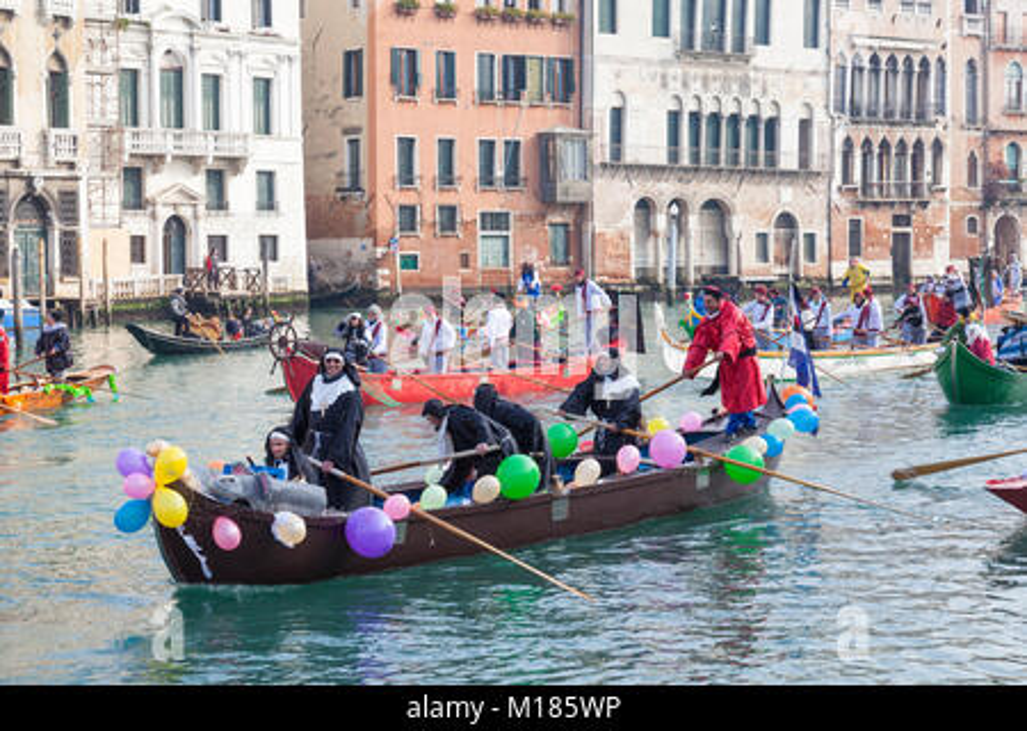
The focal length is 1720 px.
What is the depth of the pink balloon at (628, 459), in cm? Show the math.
Edges: (628, 445), (628, 474)
Actual size ≈ 20.8 cm
Size in pixels = 474 - 445 = 29 px
Depth = focal length * actual size / size in pixels = 1720 * 20.8 / 29 = 1233.7 cm
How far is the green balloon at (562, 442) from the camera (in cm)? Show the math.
Edges: (562, 422), (562, 458)
Actual size ≈ 26.9 cm
Size in pixels = 458 - 422 = 36 px
Depth = focal length * actual size / size in pixels = 1720 * 26.9 / 36 = 1285.2 cm
